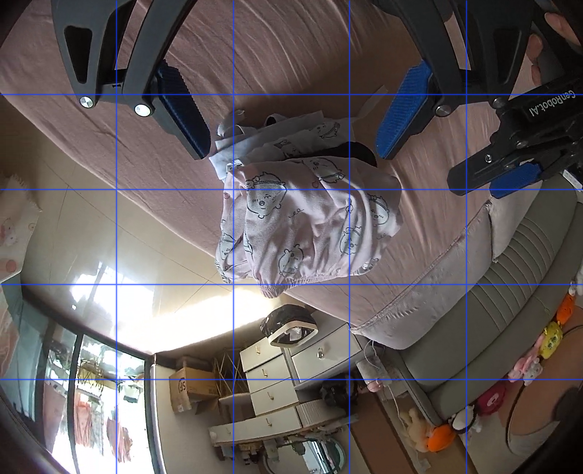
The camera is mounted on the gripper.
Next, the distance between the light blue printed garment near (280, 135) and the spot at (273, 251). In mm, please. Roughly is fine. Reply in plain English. Approximately 159 mm.
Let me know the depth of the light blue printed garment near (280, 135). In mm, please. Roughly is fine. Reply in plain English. Maybe 295 mm.
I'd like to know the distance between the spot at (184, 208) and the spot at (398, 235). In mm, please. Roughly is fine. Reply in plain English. roughly 494 mm
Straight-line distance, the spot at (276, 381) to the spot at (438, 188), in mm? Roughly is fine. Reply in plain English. 1251 mm or so.
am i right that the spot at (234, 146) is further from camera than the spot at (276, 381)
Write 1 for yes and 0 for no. 0
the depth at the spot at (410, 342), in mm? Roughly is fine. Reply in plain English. I'd say 828 mm.
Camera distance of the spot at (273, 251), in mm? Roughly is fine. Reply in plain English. That's 254 mm.
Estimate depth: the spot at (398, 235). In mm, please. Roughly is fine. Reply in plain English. Estimated at 529 mm.
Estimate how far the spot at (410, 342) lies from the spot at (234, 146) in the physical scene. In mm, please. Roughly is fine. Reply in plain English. Roughly 1065 mm.
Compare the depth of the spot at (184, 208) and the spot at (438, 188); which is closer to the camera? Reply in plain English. I'd say the spot at (184, 208).
